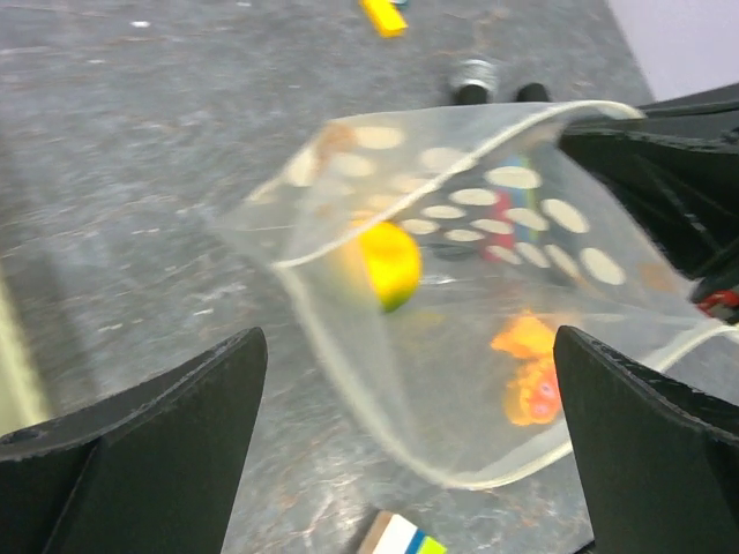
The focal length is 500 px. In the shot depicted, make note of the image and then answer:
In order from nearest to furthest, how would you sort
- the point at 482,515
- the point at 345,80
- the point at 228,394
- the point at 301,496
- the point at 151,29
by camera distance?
the point at 228,394, the point at 301,496, the point at 482,515, the point at 151,29, the point at 345,80

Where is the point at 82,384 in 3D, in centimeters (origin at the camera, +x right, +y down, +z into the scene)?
(-19.1, 7.2, 35.1)

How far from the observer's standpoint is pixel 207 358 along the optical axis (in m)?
0.121

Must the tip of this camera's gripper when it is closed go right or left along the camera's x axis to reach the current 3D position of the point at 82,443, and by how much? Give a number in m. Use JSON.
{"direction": "left", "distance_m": 0.052}

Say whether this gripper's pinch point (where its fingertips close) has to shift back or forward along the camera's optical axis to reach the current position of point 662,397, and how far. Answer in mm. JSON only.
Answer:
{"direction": "back", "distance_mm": 62}

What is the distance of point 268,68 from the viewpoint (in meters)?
0.476

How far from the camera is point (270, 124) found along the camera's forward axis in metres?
0.459

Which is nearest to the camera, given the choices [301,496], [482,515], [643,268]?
[643,268]

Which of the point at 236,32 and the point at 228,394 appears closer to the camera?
the point at 228,394

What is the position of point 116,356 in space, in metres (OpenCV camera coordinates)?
(-0.175, 0.055, 0.362)

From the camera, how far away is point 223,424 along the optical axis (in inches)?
4.66

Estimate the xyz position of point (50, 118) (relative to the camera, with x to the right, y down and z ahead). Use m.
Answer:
(-0.240, -0.120, 0.400)

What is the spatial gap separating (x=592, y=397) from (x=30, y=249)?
386mm

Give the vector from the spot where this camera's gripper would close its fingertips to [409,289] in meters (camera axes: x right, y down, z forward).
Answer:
(0.018, -0.010, 0.228)

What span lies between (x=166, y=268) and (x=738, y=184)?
364 mm

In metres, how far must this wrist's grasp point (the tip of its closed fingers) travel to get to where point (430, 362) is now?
0.292

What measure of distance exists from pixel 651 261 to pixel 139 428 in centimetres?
21.6

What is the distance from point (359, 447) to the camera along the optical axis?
39.4cm

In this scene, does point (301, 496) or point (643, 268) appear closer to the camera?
point (643, 268)

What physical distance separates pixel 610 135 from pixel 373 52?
0.399 metres

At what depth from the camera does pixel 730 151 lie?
0.139 meters

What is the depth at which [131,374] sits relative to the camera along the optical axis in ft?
1.186

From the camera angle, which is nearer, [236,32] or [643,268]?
[643,268]

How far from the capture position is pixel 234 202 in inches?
16.73

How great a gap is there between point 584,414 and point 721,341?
583 millimetres

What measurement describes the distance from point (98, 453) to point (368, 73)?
1.641 feet

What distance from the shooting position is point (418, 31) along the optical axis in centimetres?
55.6
